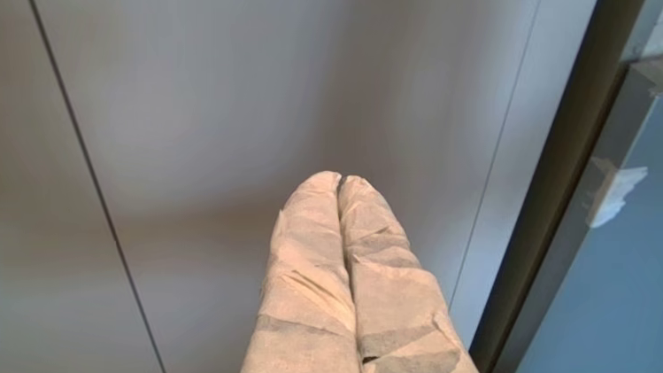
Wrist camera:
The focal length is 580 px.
- Give me the depth of point <153, 13>.
- 18.2 inches
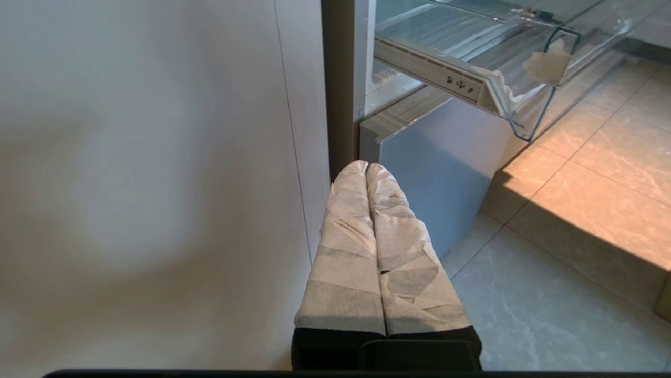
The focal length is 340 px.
- Give me the depth of point <237, 122>.
- 16.6 inches
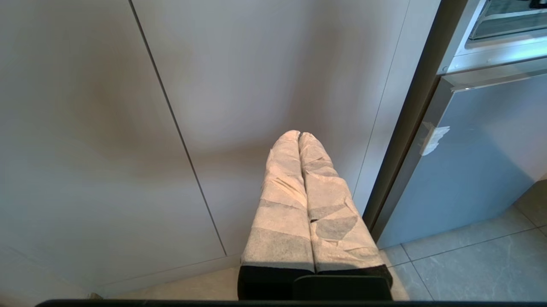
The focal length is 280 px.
- Give me the depth of point <428, 65>.
- 23.8 inches
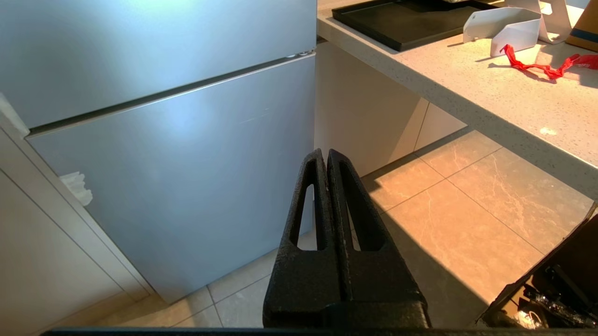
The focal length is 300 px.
- Give me the depth of point <326, 91>.
- 36.0 inches
